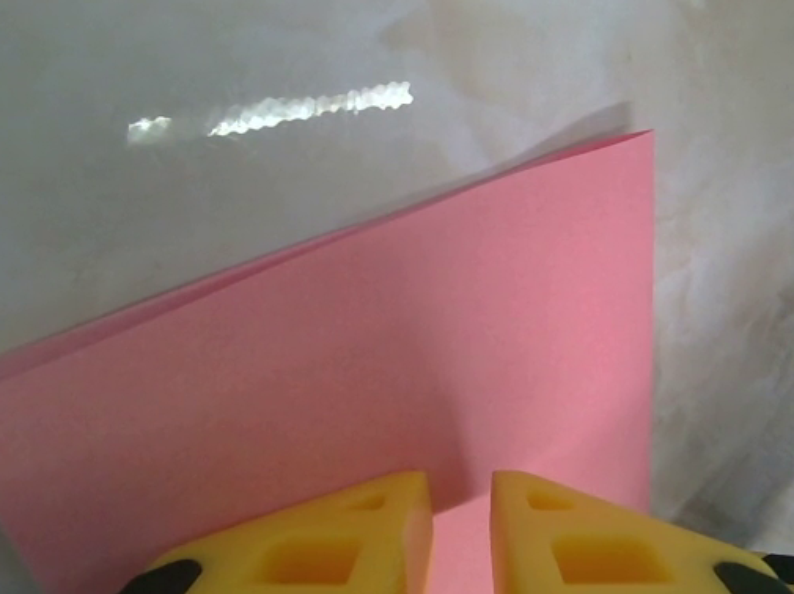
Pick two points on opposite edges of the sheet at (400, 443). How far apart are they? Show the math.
Physical size ≈ 10.0 cm
Edge pixels: (35, 573), (651, 354)
Size in the image = sqrt((651 - 35)^2 + (573 - 354)^2) = 654 px
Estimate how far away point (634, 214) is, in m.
0.105
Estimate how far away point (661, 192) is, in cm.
11.0
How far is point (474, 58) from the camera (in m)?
0.079
